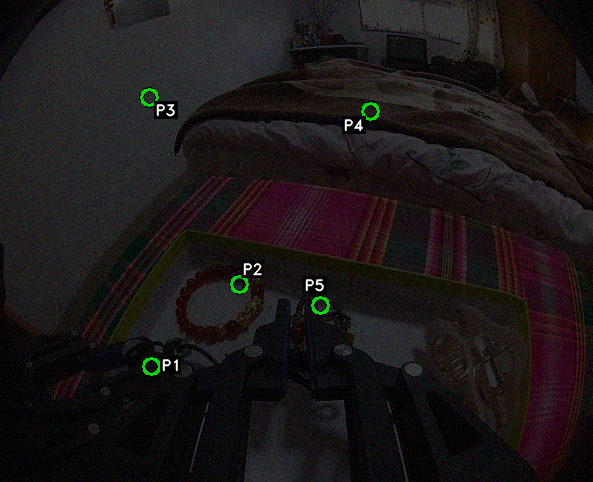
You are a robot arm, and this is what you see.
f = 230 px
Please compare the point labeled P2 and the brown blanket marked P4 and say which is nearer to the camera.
The point labeled P2.
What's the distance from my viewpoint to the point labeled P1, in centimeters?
10.7 centimetres.
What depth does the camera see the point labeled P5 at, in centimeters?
15.3 centimetres.
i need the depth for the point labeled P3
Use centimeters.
87.1 centimetres.
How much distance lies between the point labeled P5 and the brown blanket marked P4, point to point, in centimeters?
57.2 centimetres.
